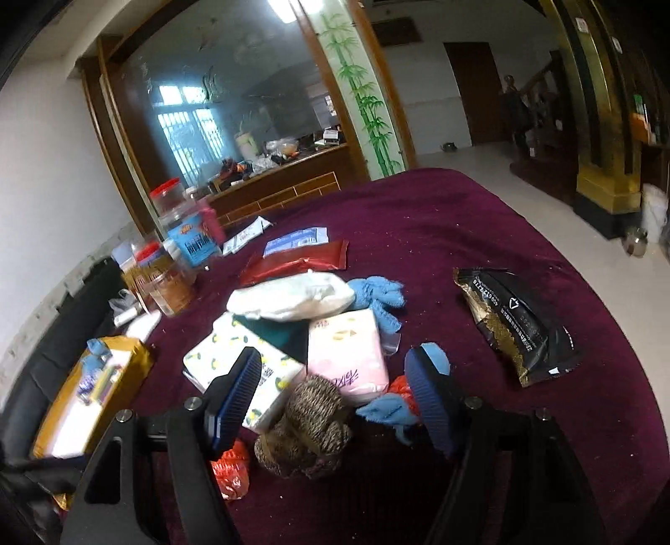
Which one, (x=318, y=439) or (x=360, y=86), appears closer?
(x=318, y=439)

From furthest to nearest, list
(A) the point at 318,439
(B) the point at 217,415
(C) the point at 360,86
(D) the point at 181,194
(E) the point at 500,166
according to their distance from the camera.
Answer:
(E) the point at 500,166, (C) the point at 360,86, (D) the point at 181,194, (A) the point at 318,439, (B) the point at 217,415

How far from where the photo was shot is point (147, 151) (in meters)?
1.196

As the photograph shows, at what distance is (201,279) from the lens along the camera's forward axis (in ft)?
1.700

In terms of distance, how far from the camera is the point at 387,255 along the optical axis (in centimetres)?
35.1

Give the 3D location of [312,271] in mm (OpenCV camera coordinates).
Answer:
(-32, -16, 367)

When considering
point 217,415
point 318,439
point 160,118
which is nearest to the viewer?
point 217,415

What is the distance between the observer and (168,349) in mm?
342

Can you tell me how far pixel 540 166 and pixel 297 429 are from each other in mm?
3160

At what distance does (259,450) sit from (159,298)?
0.391 metres

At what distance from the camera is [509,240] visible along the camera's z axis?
27.2 centimetres

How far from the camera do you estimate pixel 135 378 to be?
27.6 cm

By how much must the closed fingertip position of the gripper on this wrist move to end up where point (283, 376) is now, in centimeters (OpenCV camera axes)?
(-3.3, 2.2, 2.1)

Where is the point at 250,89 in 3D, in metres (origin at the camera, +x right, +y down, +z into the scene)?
(-0.443, -1.021, 1.027)

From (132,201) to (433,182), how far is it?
1852 millimetres

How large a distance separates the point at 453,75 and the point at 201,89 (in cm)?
409.0

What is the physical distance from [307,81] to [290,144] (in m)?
0.362

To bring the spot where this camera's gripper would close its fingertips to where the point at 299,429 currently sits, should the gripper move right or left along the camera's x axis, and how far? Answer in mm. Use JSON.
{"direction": "left", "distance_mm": 20}

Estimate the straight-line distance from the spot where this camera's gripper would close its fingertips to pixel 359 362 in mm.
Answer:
49

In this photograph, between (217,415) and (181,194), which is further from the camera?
(181,194)

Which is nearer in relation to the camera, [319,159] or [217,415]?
[217,415]

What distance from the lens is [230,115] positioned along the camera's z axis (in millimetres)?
1122

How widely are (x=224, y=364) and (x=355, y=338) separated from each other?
0.316 feet

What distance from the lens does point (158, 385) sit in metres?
0.277

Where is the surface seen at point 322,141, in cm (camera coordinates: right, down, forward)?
(-5.6, -67.6, 110.4)

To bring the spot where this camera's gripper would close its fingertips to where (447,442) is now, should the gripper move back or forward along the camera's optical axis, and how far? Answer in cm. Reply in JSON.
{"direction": "back", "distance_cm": 6.8}

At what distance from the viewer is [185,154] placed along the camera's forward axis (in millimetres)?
1310
